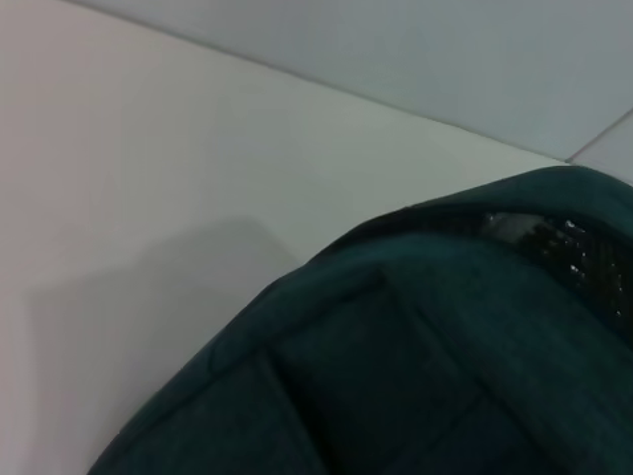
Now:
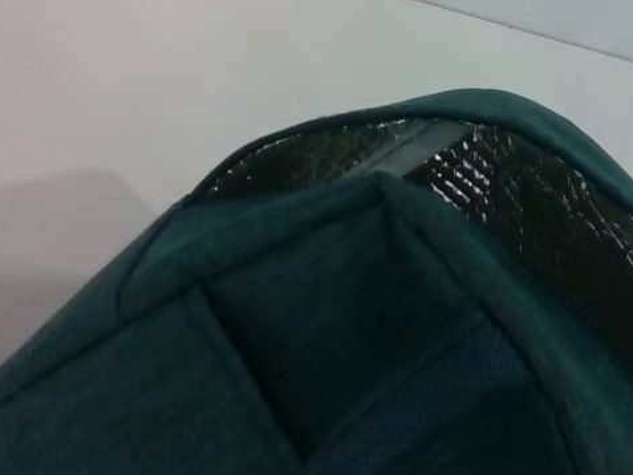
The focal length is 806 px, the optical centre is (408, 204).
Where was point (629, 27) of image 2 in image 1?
out of view
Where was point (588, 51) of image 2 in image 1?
out of view
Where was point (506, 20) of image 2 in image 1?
out of view
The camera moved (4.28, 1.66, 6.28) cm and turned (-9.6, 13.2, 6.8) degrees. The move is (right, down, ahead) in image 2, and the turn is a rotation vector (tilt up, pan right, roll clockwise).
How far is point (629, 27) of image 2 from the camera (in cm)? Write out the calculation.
In image 1: out of view, so can't triangulate
Depth by eye ≈ 73.2 cm
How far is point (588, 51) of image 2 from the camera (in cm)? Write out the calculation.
In image 1: out of view, so can't triangulate
Depth by eye ≈ 75.1 cm
